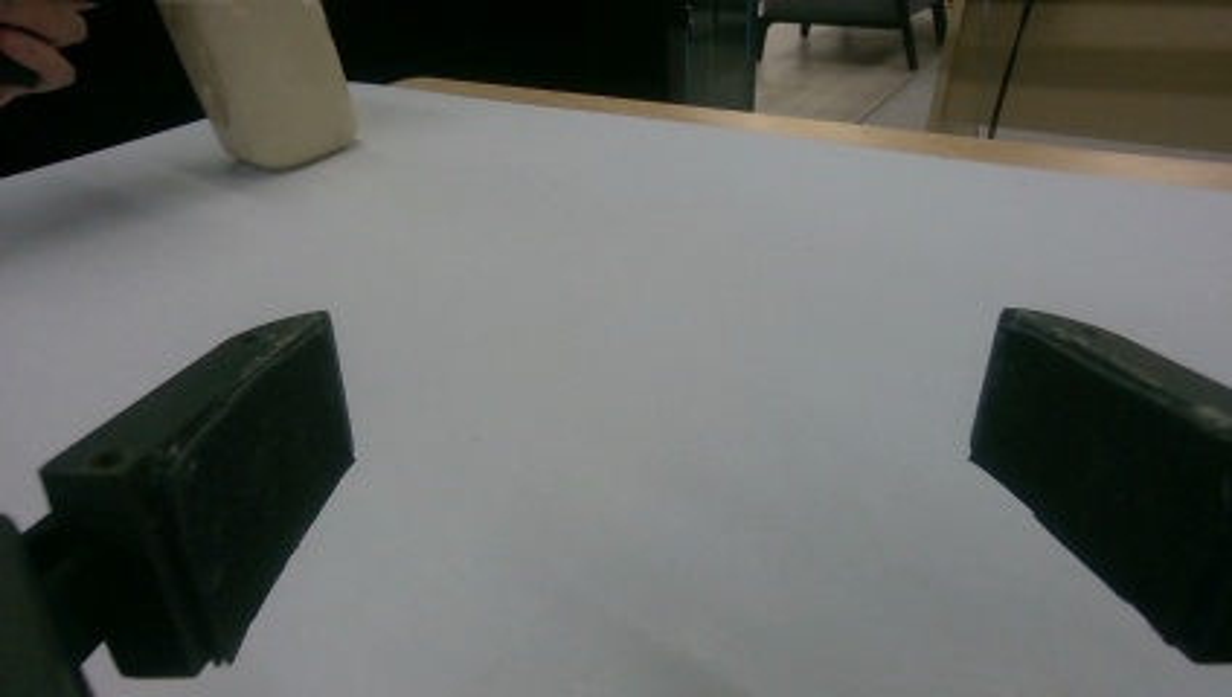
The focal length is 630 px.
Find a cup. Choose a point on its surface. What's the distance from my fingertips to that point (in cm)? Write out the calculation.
Where the fingertips would meet: at (665, 385), depth ≈ 11.2 cm
Cup: at (262, 79), depth ≈ 40.4 cm
Ahead = object depth − fingertip depth = 40.4 − 11.2 = 29.2 cm
Right of the fingertips ≈ -23.6 cm
Down from the fingertips ≈ -18.0 cm
Straight-line distance = √(ahead² + right² + down²) = √(29.2² + (-23.6)² + (-18.0)²) = 41.6 cm
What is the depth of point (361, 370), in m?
0.25
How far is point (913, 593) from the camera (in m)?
0.15
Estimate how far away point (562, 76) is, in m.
1.51
